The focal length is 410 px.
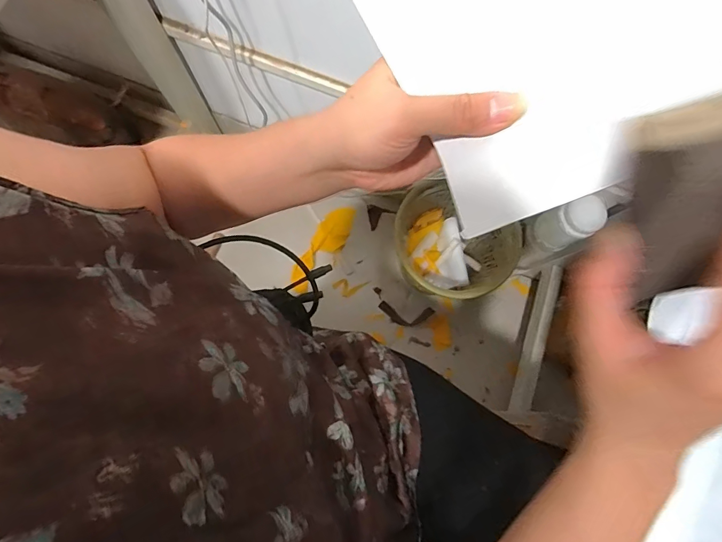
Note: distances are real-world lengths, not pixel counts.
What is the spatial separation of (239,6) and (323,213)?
56.2 centimetres

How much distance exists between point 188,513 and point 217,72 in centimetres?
87.1

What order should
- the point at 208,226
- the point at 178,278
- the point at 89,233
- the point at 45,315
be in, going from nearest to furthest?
the point at 45,315, the point at 89,233, the point at 178,278, the point at 208,226

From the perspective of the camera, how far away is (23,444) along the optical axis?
141mm

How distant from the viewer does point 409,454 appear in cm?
43.4

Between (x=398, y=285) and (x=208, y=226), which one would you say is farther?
(x=398, y=285)

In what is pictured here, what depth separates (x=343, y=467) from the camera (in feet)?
1.084

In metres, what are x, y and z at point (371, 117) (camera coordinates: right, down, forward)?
(0.006, -0.079, 0.213)

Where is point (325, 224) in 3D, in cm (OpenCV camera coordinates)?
(-9.7, -12.7, 112.8)

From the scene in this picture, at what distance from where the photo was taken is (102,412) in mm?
167

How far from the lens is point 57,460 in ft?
0.481

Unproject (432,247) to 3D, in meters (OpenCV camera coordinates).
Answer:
(0.176, -0.057, 1.016)

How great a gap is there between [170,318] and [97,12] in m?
1.197

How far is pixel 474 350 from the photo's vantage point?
1086 mm

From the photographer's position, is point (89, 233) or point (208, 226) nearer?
point (89, 233)

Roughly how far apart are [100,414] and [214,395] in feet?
0.205

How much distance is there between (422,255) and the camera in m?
0.991

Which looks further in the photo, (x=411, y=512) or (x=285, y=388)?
(x=411, y=512)

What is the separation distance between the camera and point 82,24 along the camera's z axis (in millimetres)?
1063

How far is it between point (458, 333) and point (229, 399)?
0.956 m

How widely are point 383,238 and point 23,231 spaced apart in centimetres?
98.2

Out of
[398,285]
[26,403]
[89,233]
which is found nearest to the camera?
[26,403]

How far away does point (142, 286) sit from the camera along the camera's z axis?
21.7cm
